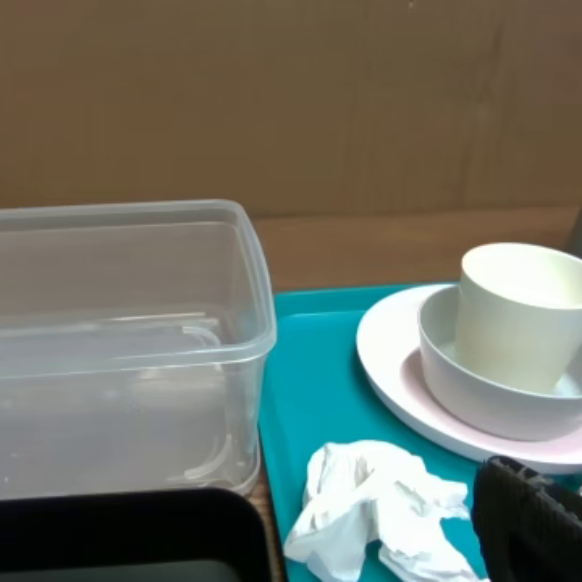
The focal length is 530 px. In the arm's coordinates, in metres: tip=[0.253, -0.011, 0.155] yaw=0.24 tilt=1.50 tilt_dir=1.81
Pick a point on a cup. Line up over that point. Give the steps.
Cup: at (535, 293)
Spot straight below the gripper: below the picture
Gap right in the picture ≈ 0.179 m
Gap up in the picture ≈ 0.193 m
Picture right, in the arm's axes = (cos(yaw), sin(yaw)) = (cos(0.24), sin(0.24)) = (0.971, 0.238)
Picture up, in the arm's axes = (-sin(yaw), cos(yaw)) = (-0.238, 0.971)
Move = gap right × picture right + gap up × picture up = 0.179 × (0.971, 0.238) + 0.193 × (-0.238, 0.971) = (0.128, 0.230) m
Target = tip + move = (0.253, -0.011) + (0.128, 0.230) = (0.381, 0.219) m
Length of the move = √(0.128² + 0.230²) = 0.263 m
Lined up already (within 0.02 m)? 0.263 ≥ 0.02, so no
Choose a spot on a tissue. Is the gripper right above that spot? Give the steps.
Tissue: at (374, 495)
Spot straight below the gripper: below the picture
Gap right in the picture ≈ 0.065 m
Gap up in the picture ≈ 0.088 m
Picture right, in the arm's axes = (cos(yaw), sin(yaw)) = (cos(0.24), sin(0.24)) = (0.971, 0.238)
Picture up, in the arm's axes = (-sin(yaw), cos(yaw)) = (-0.238, 0.971)
Move = gap right × picture right + gap up × picture up = 0.065 × (0.971, 0.238) + 0.088 × (-0.238, 0.971) = (0.042, 0.101) m
Target = tip + move = (0.253, -0.011) + (0.042, 0.101) = (0.295, 0.090) m
Length of the move = √(0.042² + 0.101²) = 0.109 m
Lined up (within 0.02 m)? 0.109 ≥ 0.02, so no
